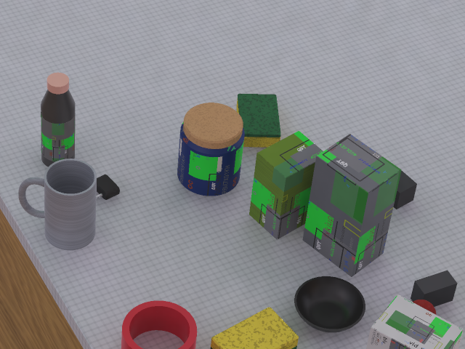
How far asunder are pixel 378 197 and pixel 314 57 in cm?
46.4

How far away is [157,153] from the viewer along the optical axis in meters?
2.22

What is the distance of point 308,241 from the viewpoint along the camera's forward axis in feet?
6.92

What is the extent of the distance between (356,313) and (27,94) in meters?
0.62

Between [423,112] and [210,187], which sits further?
[423,112]

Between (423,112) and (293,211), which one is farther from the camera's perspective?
(423,112)

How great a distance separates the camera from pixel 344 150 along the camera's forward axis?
201.6 cm

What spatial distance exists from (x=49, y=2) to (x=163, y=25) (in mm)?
187

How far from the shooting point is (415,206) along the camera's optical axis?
7.167 feet

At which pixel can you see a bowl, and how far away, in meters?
[329, 304], 2.034 meters

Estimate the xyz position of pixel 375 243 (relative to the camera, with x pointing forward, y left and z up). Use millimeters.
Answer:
(2075, -194, -94)

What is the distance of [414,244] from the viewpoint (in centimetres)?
213.0

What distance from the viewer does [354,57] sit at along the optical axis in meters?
2.41

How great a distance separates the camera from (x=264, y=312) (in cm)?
198.8

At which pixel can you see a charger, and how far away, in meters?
(106, 187), 2.141 meters

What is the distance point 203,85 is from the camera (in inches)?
91.87

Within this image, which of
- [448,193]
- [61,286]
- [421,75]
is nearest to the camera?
[61,286]

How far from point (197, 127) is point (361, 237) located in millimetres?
275

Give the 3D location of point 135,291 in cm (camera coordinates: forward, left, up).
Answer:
(202.9, 12.8, -15.4)
